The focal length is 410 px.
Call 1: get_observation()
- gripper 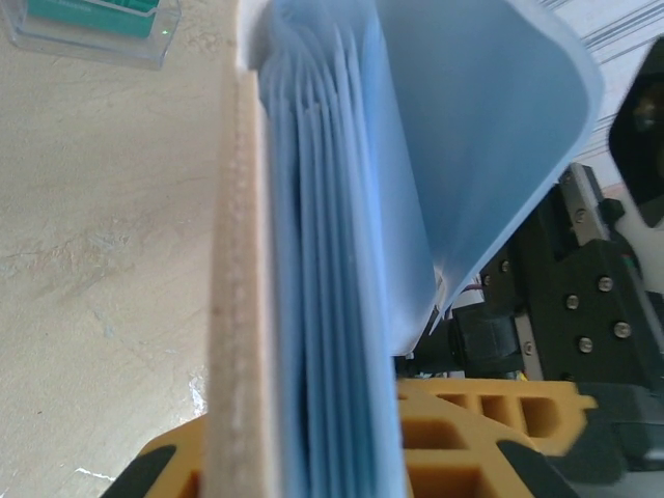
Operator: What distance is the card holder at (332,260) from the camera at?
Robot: 5.6 centimeters.
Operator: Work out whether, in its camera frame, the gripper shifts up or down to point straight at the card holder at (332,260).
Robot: Up.
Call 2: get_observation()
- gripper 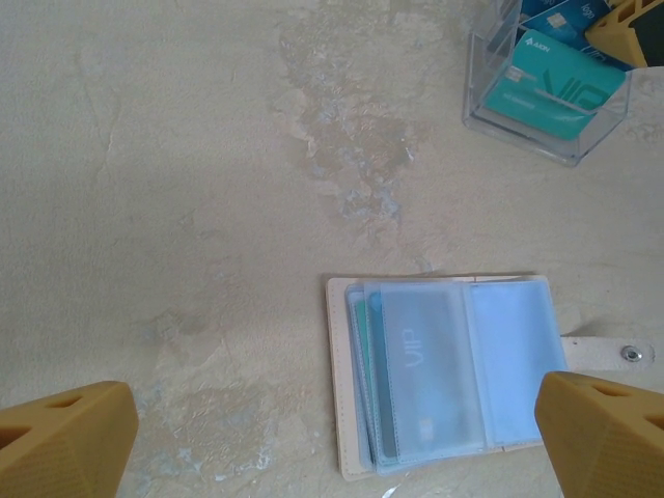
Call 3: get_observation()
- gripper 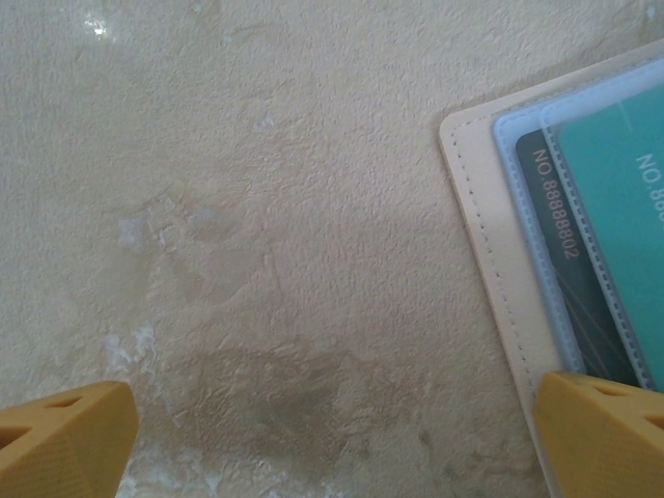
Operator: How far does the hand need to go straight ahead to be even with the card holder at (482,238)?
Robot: 2.0 centimeters.
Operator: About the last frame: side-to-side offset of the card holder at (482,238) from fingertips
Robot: Right by 3.7 centimeters.
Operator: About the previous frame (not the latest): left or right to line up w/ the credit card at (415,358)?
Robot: Right.
